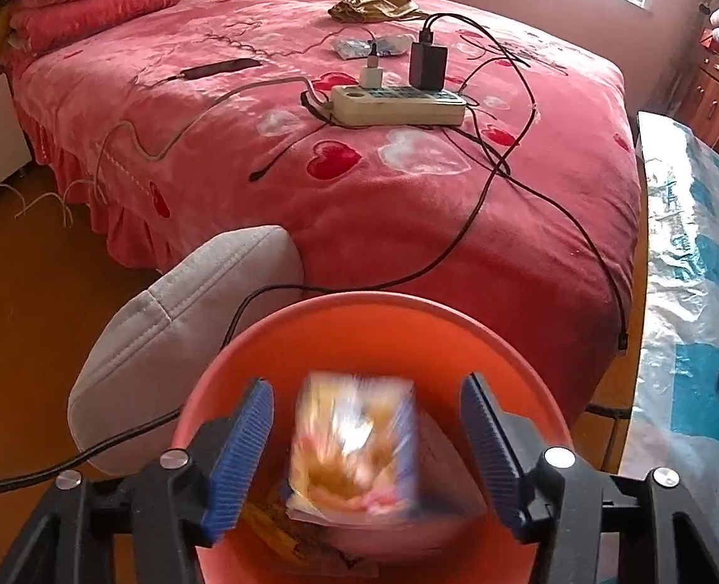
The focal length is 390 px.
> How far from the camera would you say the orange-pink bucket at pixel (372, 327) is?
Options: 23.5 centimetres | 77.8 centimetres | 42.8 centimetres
23.5 centimetres
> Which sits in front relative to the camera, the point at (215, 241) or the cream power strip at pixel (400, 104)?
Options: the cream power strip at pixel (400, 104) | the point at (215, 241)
the point at (215, 241)
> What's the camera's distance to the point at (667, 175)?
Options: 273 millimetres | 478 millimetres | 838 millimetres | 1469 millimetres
273 millimetres
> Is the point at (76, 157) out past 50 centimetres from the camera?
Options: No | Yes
Yes
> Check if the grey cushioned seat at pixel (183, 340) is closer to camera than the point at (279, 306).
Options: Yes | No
Yes
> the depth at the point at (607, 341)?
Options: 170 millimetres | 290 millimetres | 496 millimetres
290 millimetres
